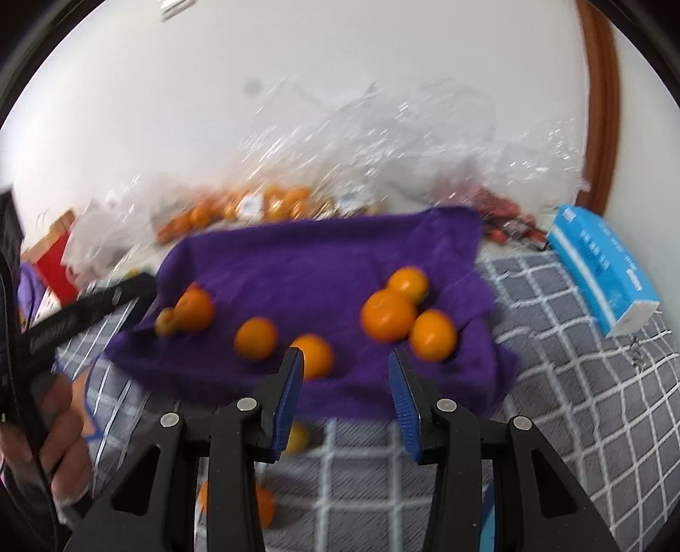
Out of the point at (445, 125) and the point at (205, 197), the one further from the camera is the point at (205, 197).
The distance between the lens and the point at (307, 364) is 16.5 cm.
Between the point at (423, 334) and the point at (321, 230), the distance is 18.0 cm.
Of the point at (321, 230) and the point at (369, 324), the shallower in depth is the point at (369, 324).
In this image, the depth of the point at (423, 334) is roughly 17.2 cm.
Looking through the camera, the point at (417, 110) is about 25.5 cm away.
